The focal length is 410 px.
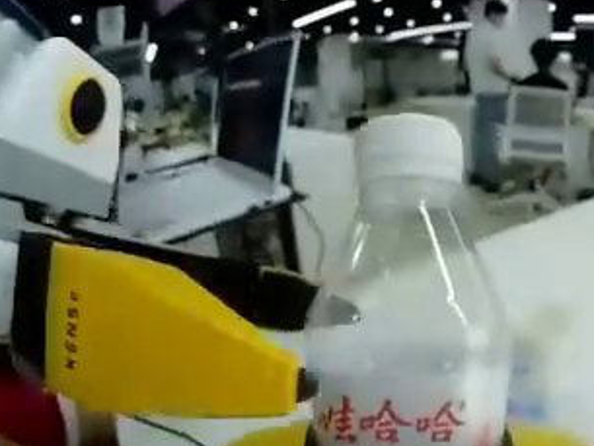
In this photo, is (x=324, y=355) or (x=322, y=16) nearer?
(x=324, y=355)

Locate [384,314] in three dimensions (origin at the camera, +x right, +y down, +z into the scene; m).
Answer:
(0.019, 0.021, 0.090)

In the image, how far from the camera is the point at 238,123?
2.502 feet

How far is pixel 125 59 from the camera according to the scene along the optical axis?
13.700 ft

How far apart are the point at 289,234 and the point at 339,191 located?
48.97 inches

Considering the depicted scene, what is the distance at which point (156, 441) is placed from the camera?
370 millimetres

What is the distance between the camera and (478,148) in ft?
11.409

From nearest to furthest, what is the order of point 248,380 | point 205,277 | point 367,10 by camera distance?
point 248,380, point 205,277, point 367,10

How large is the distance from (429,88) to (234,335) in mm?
5492

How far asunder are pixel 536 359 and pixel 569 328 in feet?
0.147

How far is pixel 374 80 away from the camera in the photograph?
519.3cm

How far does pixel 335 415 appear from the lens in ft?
0.293

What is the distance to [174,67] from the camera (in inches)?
173.02

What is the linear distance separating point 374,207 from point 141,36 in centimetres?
483.4

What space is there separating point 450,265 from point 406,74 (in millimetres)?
5487

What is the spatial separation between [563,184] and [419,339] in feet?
11.521

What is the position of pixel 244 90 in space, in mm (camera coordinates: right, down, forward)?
(-107, -244, 745)

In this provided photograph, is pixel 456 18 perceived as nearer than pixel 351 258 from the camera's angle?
No

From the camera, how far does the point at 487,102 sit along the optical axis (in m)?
3.227

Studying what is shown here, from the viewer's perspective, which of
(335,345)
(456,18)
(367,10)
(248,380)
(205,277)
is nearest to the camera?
(248,380)

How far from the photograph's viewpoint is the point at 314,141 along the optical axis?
6.751ft

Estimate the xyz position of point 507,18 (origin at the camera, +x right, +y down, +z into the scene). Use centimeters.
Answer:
(177.4, -191.6, 307.2)
